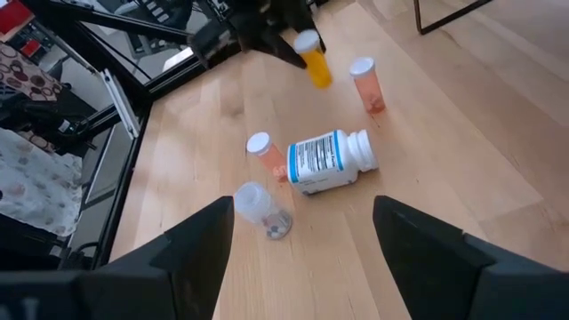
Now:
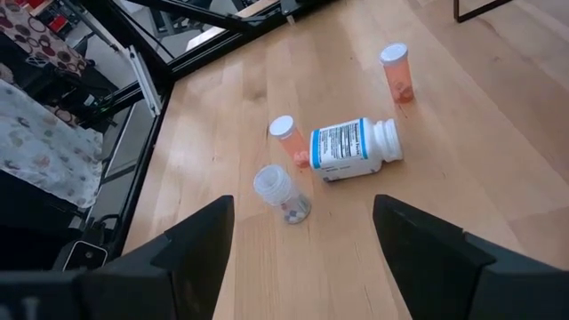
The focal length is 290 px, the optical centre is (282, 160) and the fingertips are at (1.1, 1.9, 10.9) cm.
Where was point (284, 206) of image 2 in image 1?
[265, 222]
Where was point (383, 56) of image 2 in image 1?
[352, 70]
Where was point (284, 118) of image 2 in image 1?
[261, 135]
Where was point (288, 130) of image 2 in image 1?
[265, 146]
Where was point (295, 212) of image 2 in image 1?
[277, 227]
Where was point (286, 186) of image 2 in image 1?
[266, 202]
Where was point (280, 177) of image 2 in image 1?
[259, 193]
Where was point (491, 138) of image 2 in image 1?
[458, 143]
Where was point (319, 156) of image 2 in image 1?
[297, 171]
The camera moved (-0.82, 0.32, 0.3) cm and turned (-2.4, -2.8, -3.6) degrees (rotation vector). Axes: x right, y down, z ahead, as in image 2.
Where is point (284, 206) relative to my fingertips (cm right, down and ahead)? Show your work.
In image 1: (265, 222)
Lens distortion: small
Without the rotation = (265, 222) rotated by (2.4, 2.8, 3.6) degrees = (276, 209)
Parallax in x = 276 - 284 = -8 px, too small to triangulate
Estimated depth ≈ 26.9 cm
Right of the camera = (x - centre x) · depth / focal length = (284 - 282) · 26.9 / 290 = 0.2 cm
Down from the camera = (y - centre y) · depth / focal length = (206 - 160) · 26.9 / 290 = 4.3 cm
From the fingertips = (right, down, depth) - fingertips = (0.2, 4.3, 26.9) - (1.1, 1.9, 10.9) = (-0.9, 2.4, 16.0) cm
If I closed now, would that point be between the fingertips? no
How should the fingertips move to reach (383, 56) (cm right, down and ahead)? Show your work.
In image 1: (352, 70)
Lens distortion: small
Without the rotation = (352, 70) rotated by (2.4, 2.8, 3.6) degrees = (374, 60)
Parallax in x = 374 - 383 = -9 px, too small to triangulate
Estimated depth ≈ 28.5 cm
Right of the camera = (x - centre x) · depth / focal length = (383 - 282) · 28.5 / 290 = 9.9 cm
Down from the camera = (y - centre y) · depth / focal length = (56 - 160) · 28.5 / 290 = -10.2 cm
From the fingertips = (right, down, depth) - fingertips = (9.9, -10.2, 28.5) - (1.1, 1.9, 10.9) = (8.8, -12.1, 17.6) cm
If I closed now, would that point be between the fingertips? no
